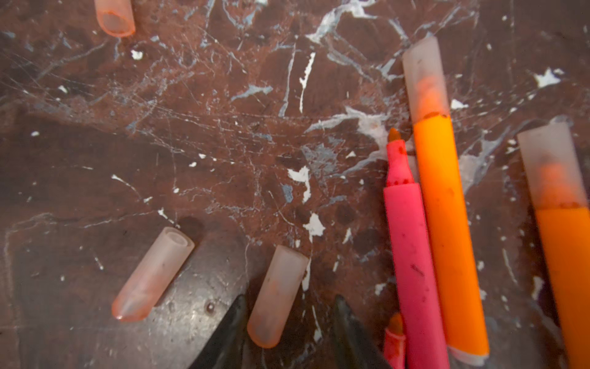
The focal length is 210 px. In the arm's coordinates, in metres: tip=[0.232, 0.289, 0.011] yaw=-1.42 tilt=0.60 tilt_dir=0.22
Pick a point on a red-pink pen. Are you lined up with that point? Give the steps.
Red-pink pen: pixel (404, 208)
Spot straight below the gripper: (285, 303)
Offset right in the image ≈ 0.053 m
Offset up in the image ≈ 0.041 m
Image right, in the arm's axes = (cos(yaw), sin(yaw)) = (cos(-1.42), sin(-1.42)) = (0.150, -0.989)
Image up, in the arm's axes = (-sin(yaw), cos(yaw)) = (0.989, 0.150)
Move = offset right × image right + offset up × image up = 0.053 × (0.150, -0.989) + 0.041 × (0.989, 0.150) = (0.048, -0.046) m
New position = tip + move = (0.232, 0.289) + (0.048, -0.046) = (0.280, 0.243) m
Length of the move = √(0.048² + (-0.046)²) = 0.066 m
Lined up (within 0.02 m)? 0.066 ≥ 0.02, so no
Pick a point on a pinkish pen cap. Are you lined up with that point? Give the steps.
Pinkish pen cap: pixel (111, 25)
Spot straight below the gripper: (285, 303)
Offset right in the image ≈ -0.089 m
Offset up in the image ≈ 0.129 m
Image right, in the arm's axes = (cos(yaw), sin(yaw)) = (cos(-1.42), sin(-1.42)) = (0.150, -0.989)
Image up, in the arm's axes = (-sin(yaw), cos(yaw)) = (0.989, 0.150)
Move = offset right × image right + offset up × image up = -0.089 × (0.150, -0.989) + 0.129 × (0.989, 0.150) = (0.114, 0.107) m
New position = tip + move = (0.232, 0.289) + (0.114, 0.107) = (0.346, 0.396) m
Length of the move = √(0.114² + 0.107²) = 0.156 m
Lined up (within 0.02 m)? 0.156 ≥ 0.02, so no
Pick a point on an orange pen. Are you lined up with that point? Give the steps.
Orange pen: pixel (462, 309)
Spot straight below the gripper: (285, 303)
Offset right in the image ≈ 0.074 m
Offset up in the image ≈ 0.001 m
Image right, in the arm's axes = (cos(yaw), sin(yaw)) = (cos(-1.42), sin(-1.42)) = (0.150, -0.989)
Image up, in the arm's axes = (-sin(yaw), cos(yaw)) = (0.989, 0.150)
Move = offset right × image right + offset up × image up = 0.074 × (0.150, -0.989) + 0.001 × (0.989, 0.150) = (0.012, -0.073) m
New position = tip + move = (0.232, 0.289) + (0.012, -0.073) = (0.244, 0.216) m
Length of the move = √(0.012² + (-0.073)²) = 0.074 m
Lined up (within 0.02 m)? 0.074 ≥ 0.02, so no
